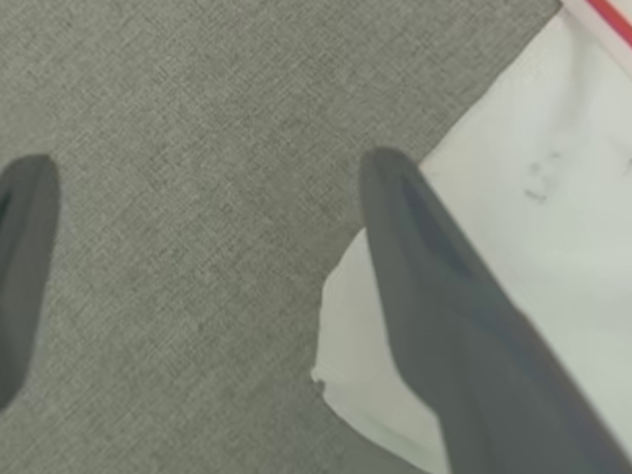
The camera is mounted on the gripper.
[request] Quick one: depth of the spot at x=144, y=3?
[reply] around 9.0in
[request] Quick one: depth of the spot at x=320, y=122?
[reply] around 8.5in
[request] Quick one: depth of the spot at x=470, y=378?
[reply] around 3.0in
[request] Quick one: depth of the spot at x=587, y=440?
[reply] around 2.7in
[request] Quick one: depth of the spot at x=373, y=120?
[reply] around 8.4in
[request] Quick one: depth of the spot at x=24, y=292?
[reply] around 3.4in
